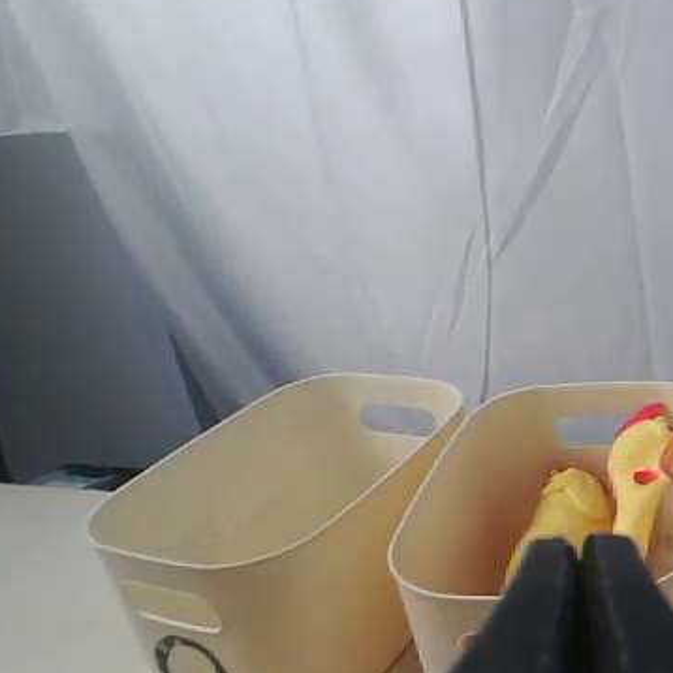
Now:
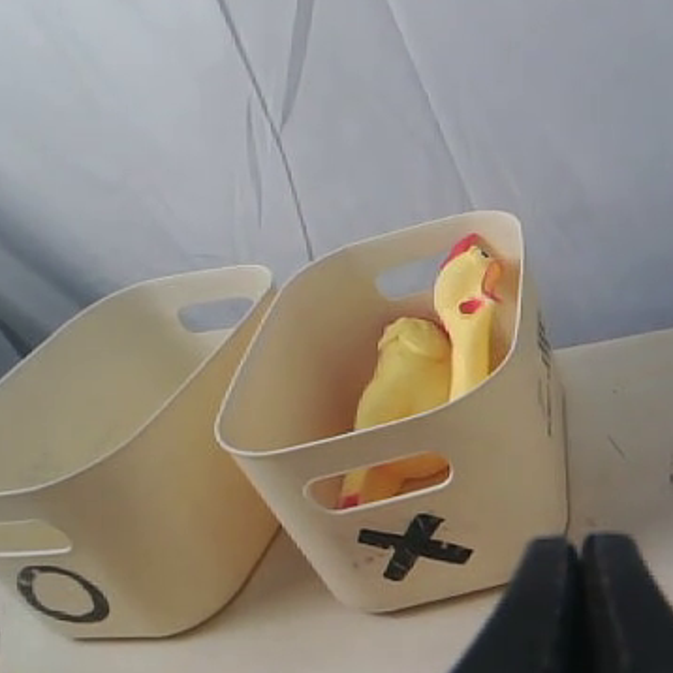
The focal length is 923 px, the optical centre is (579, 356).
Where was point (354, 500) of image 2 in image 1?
hidden
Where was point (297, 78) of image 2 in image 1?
[524, 217]
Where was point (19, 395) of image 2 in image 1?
[204, 457]
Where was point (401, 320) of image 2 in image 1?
[570, 470]
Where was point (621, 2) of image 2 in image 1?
out of view
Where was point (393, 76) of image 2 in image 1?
[613, 234]
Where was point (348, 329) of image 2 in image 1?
[517, 468]
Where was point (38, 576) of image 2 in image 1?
[178, 646]
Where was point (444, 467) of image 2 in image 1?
hidden
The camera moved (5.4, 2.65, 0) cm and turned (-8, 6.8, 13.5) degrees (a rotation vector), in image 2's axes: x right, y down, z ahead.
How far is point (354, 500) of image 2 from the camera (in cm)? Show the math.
In image 1: hidden, so can't triangulate
Depth by eye ≈ 52.8 cm
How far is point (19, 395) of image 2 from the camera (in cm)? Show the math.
In image 1: (204, 457)
Lens distortion: too large to triangulate
Depth by eye ≈ 67.1 cm
